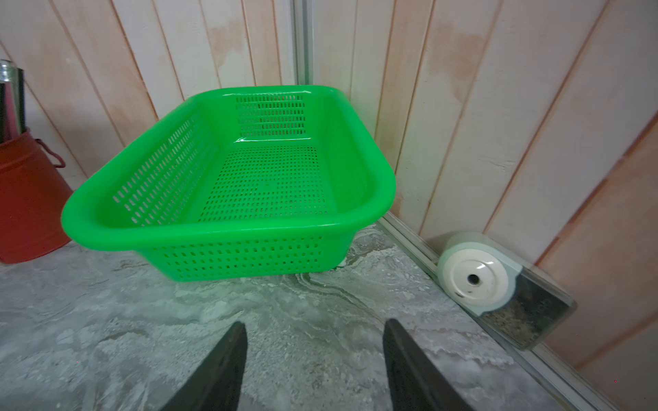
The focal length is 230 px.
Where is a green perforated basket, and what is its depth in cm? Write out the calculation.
Location: (248, 256)
Edges: (72, 195), (393, 171)
Size in pixels = √((393 - 72)² + (195 - 171)²) = 322 px
True size ≈ 26.9 cm
Distance = focal length × true size / size in pixels = 230 × 26.9 / 322 = 19.2 cm
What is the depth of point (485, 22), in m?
0.206
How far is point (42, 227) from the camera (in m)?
0.266
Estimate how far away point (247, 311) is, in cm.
21.5
